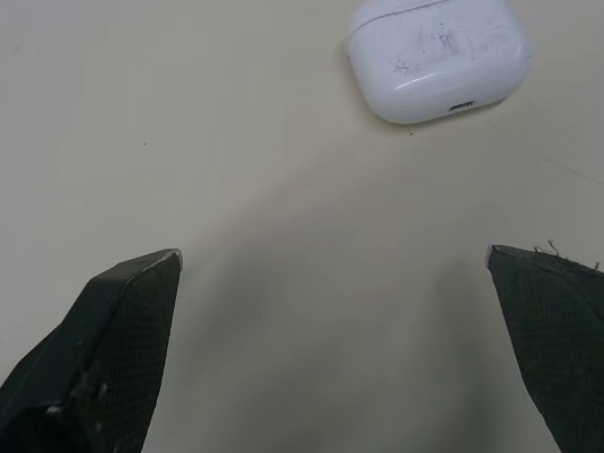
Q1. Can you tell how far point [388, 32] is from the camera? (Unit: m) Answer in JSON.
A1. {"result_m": 0.124}

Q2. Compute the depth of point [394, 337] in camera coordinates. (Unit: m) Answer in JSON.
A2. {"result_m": 0.108}

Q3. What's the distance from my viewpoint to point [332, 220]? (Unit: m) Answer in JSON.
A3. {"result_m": 0.125}

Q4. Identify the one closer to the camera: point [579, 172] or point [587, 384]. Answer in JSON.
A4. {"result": "point [587, 384]"}

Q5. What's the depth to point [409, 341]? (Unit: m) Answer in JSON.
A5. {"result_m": 0.107}

